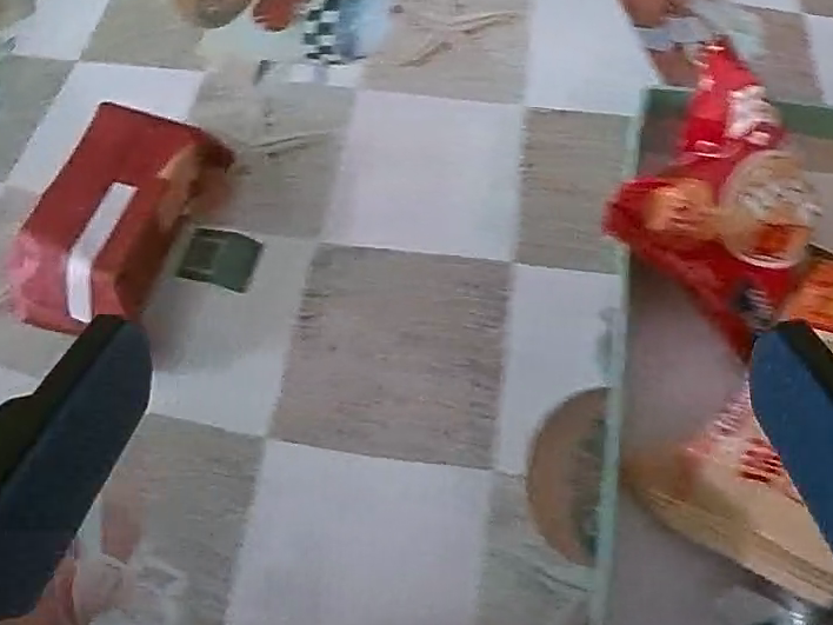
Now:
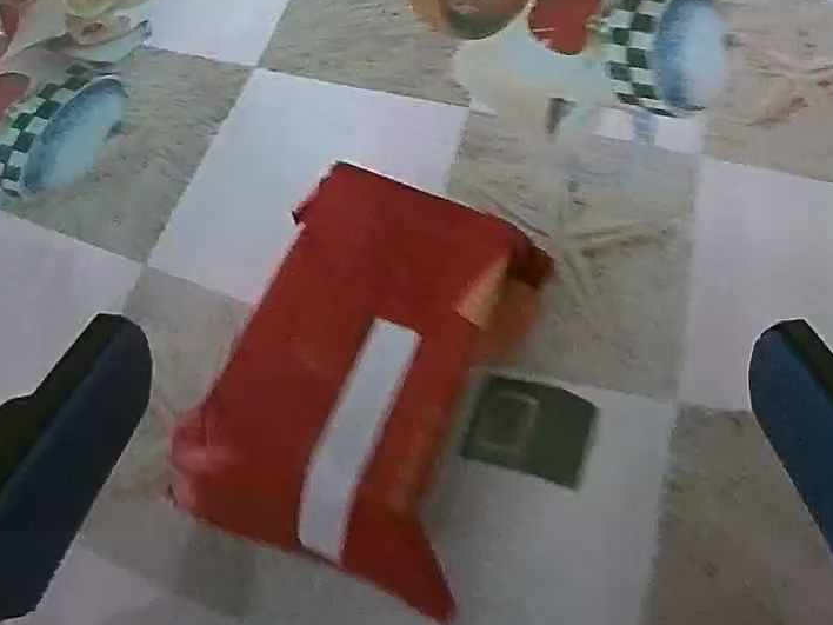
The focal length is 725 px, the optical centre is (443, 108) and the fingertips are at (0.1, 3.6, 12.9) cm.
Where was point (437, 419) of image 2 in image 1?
[141, 234]
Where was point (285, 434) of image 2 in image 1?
[57, 249]
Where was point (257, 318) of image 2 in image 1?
[48, 191]
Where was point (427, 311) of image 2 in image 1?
[143, 176]
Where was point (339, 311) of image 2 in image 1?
[93, 180]
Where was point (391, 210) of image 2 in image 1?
[131, 125]
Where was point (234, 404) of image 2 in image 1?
[32, 238]
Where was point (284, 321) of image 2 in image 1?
[63, 190]
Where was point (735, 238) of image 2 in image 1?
[377, 140]
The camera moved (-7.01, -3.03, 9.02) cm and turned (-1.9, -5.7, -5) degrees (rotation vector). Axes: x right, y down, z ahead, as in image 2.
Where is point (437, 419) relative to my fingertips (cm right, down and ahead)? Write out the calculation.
Match in image 1: (141, 234)
Lens distortion: significant, but it mostly cancels in the depth
With the camera's turn undone = (141, 234) rotated by (1.9, 5.7, 5) degrees = (215, 183)
Disparity in y = 183 - 419 = -236 px
Pixels from centre = 183 - 108 = 75 px
Depth = (focal length * move down - pixels from centre * move ahead) / disparity = (725 * (-3.03) - 75 * 9.02) / (-236) = (-2196.75 - 676.5) / (-236) = -2873.25 / (-236) = 12.2 cm
Right of the camera ~ -0.1 cm
Down from the camera ~ 5.6 cm
Offset = (right, down, depth) - fingertips = (-0.1, 5.6, 12.2) - (0.1, 3.6, 12.9) = (-0.2, 2.0, -0.7) cm
Between the fingers? maybe
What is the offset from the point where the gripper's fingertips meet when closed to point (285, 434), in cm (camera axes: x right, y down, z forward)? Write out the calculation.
Match in image 1: (57, 249)
Lens distortion: significant, but it mostly cancels in the depth
With the camera's turn undone = (57, 249) rotated by (1.9, 5.7, 5) degrees = (138, 189)
Disparity in y = 189 - 434 = -245 px
Pixels from centre = 189 - 108 = 81 px
Depth = (focal length * move down - pixels from centre * move ahead) / disparity = (725 * (-3.03) - 81 * 9.02) / (-245) = (-2196.75 - 730.62) / (-245) = -2927.37 / (-245) = 11.9 cm
Right of the camera ~ -2.9 cm
Down from the camera ~ 5.9 cm
Offset = (right, down, depth) - fingertips = (-2.9, 5.9, 11.9) - (0.1, 3.6, 12.9) = (-3.0, 2.3, -1.0) cm
Between the fingers? no
